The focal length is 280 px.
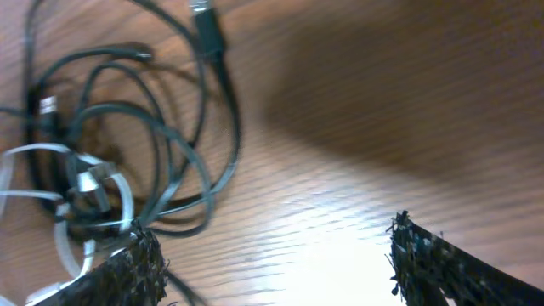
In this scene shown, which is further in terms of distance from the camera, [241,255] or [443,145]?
[241,255]

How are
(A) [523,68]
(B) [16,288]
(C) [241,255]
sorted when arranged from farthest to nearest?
(B) [16,288] > (C) [241,255] > (A) [523,68]

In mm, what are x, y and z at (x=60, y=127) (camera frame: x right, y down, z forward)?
(-166, -20, 217)

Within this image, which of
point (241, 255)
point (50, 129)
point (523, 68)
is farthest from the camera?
point (50, 129)

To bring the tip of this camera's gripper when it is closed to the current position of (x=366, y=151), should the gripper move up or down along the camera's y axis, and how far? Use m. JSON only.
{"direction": "up", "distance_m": 0.035}

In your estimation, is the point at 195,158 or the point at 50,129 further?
the point at 50,129

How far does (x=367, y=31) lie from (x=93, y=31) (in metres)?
0.192

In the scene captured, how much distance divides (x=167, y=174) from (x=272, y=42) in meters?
0.111

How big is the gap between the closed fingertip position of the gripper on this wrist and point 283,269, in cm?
8.2

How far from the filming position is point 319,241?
16.0cm

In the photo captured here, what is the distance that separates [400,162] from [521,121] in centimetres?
5.5

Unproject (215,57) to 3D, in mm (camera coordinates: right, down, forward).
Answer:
(-34, -59, 172)

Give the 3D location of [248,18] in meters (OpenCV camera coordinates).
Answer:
(-0.013, -0.080, 0.165)

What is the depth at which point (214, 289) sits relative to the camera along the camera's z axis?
0.183 metres

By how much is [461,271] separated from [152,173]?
0.181 m

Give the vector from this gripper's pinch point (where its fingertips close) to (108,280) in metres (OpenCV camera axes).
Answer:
(-0.040, -0.003, -0.027)

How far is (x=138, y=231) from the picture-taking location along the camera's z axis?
197mm

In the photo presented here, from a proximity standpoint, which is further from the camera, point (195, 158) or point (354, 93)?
point (195, 158)

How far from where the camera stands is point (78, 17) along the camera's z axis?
0.673 ft

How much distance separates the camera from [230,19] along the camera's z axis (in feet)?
0.552

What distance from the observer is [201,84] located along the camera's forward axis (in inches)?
6.97

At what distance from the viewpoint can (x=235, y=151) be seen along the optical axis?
0.172 m

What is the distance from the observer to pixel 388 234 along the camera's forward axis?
0.148 meters

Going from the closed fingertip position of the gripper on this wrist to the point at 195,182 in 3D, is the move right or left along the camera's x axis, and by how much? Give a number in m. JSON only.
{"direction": "left", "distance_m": 0.048}

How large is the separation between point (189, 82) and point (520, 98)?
0.582ft

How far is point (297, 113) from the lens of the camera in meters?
0.159

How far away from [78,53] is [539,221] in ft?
0.989
